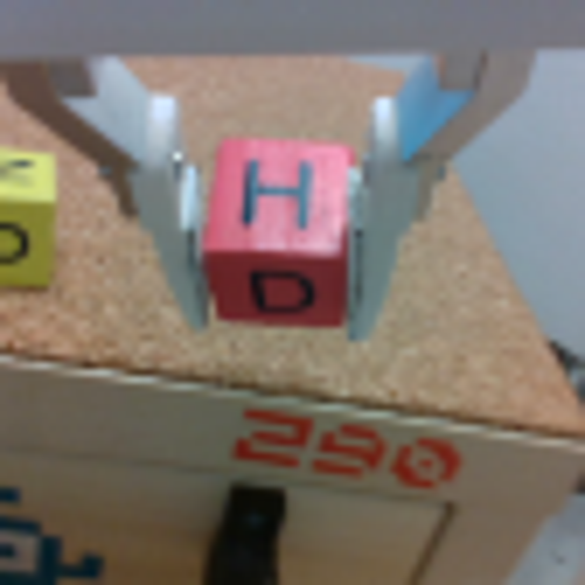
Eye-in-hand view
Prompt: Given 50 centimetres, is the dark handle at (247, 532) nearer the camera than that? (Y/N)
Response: Y.

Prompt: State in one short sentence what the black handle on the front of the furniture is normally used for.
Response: It is used to pull the drawer or door open.

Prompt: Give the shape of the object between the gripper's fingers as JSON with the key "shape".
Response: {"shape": "cube"}

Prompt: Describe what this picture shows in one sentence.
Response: A gripper's two fingers are on either side of a red lettered block above a cork-topped wooden cabinet, with part of a yellow block at the left.

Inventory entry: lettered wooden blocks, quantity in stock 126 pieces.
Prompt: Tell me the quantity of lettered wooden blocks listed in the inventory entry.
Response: 126 pieces

